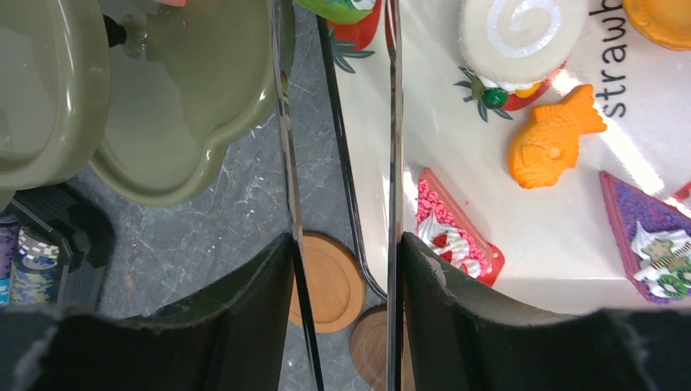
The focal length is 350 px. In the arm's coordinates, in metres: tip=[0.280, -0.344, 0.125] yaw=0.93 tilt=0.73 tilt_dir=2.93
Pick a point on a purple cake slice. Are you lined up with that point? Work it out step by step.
Purple cake slice: at (634, 208)
Going straight down, the gripper lands at: (400, 189)
Gap right in the image ~ 0.129 m
Gap up in the image ~ 0.005 m, after correcting for the viewing angle (in raw pixels, the point is below the landing spot)
Image right, in the arm's axes = (cos(yaw), sin(yaw)) = (cos(0.93), sin(0.93)) = (0.598, 0.802)
Image up, in the arm's axes = (-sin(yaw), cos(yaw)) = (-0.802, 0.598)
Move = gap right * image right + gap up * image up = 0.129 * (0.598, 0.802) + 0.005 * (-0.802, 0.598) = (0.073, 0.106) m
New position = tip + move = (0.280, -0.344) + (0.073, 0.106) = (0.353, -0.238) m
Length of the move = sqrt(0.073**2 + 0.106**2) = 0.129 m
Lined up (within 0.02 m)? 0.129 >= 0.02, so no
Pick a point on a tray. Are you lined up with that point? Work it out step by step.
Tray: at (545, 224)
Going straight down, the gripper lands at: (400, 189)
Gap right in the image ~ 0.095 m
Gap up in the image ~ -0.017 m
Image right, in the arm's axes = (cos(yaw), sin(yaw)) = (cos(0.93), sin(0.93)) = (0.598, 0.802)
Image up, in the arm's axes = (-sin(yaw), cos(yaw)) = (-0.802, 0.598)
Move = gap right * image right + gap up * image up = 0.095 * (0.598, 0.802) + (-0.017) * (-0.802, 0.598) = (0.070, 0.066) m
New position = tip + move = (0.280, -0.344) + (0.070, 0.066) = (0.350, -0.278) m
Length of the move = sqrt(0.070**2 + 0.066**2) = 0.096 m
Lined up (within 0.02 m)? 0.096 >= 0.02, so no
